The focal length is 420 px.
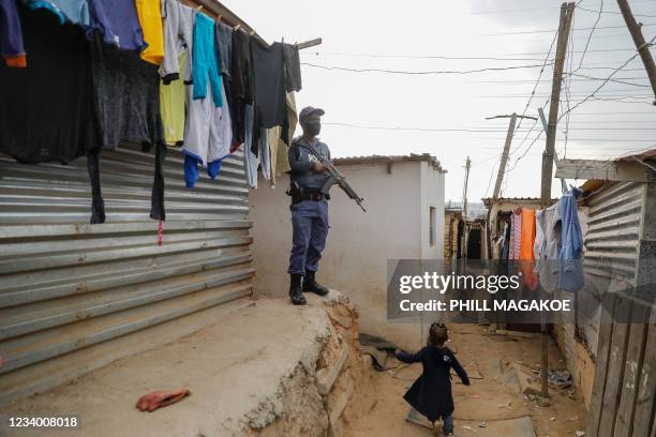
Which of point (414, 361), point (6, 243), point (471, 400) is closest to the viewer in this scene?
point (6, 243)

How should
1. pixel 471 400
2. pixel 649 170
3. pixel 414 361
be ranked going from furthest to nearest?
pixel 471 400
pixel 414 361
pixel 649 170

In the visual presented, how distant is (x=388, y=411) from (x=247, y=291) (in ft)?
8.42

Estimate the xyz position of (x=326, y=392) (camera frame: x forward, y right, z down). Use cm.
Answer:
(433, -2, 180)

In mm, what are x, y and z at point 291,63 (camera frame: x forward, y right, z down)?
(4438, -391, -1639)

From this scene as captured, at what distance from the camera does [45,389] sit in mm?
2850

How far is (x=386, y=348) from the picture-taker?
7.93 metres

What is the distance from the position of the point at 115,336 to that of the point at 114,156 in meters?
1.48

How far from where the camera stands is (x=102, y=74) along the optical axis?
9.21 ft

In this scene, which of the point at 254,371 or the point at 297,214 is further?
the point at 297,214

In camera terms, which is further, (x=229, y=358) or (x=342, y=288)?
(x=342, y=288)

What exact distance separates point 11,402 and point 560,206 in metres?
5.82

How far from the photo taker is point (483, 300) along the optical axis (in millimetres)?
12828

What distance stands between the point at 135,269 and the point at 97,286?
1.47 ft

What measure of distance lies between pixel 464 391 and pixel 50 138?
6.63 meters

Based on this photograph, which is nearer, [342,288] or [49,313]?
[49,313]

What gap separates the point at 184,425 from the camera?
99.3 inches

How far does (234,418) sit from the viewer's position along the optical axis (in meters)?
2.76

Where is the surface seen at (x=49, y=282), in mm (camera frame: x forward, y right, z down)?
(2930, -1943, 446)

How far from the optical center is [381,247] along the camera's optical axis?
8398mm

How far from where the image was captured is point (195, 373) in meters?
3.30

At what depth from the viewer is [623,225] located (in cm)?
495

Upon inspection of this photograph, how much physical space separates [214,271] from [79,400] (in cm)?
221
